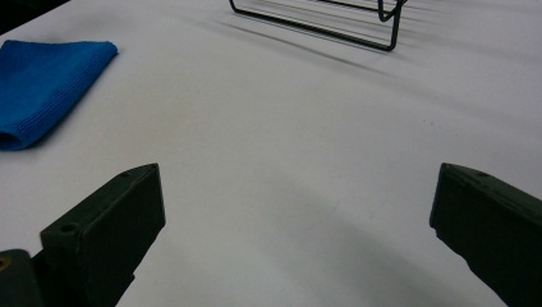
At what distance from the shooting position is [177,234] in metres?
0.165

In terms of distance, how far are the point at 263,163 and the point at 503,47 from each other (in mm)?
191

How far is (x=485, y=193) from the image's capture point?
0.069 meters

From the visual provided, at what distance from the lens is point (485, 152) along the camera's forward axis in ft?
0.503

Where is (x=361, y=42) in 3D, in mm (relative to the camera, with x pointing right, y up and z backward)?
(78, 95, -238)

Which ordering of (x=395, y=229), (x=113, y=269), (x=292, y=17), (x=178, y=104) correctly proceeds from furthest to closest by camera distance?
(x=292, y=17) > (x=178, y=104) > (x=395, y=229) > (x=113, y=269)

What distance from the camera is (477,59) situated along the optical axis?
198mm

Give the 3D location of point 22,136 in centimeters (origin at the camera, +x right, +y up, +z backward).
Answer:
(-20.9, 1.4, -23.3)

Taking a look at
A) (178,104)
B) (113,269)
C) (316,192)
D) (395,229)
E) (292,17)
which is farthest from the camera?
(292,17)

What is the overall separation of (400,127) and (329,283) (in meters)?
0.106

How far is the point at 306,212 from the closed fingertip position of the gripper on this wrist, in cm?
5.2

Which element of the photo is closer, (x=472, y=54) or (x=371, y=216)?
(x=371, y=216)

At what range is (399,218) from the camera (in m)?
0.142

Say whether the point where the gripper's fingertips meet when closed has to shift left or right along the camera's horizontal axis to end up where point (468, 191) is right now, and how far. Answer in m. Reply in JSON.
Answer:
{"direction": "right", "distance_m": 0.044}

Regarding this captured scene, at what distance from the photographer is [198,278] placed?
0.480 feet

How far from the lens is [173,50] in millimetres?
305

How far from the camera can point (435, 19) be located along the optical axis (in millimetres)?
236

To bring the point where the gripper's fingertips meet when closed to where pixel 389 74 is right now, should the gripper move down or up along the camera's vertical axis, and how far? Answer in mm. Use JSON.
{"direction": "up", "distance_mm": 65}

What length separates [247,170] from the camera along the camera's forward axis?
182 mm

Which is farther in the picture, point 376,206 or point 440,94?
point 440,94

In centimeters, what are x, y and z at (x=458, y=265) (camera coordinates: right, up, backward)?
(8.4, -5.0, -12.4)

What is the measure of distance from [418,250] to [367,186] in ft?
0.134

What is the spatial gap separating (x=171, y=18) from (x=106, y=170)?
0.239 meters

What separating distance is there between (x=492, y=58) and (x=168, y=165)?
0.244m

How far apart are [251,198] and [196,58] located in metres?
0.181

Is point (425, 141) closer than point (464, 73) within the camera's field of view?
Yes

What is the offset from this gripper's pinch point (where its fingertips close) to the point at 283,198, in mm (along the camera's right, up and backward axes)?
(-1, -20, -52)
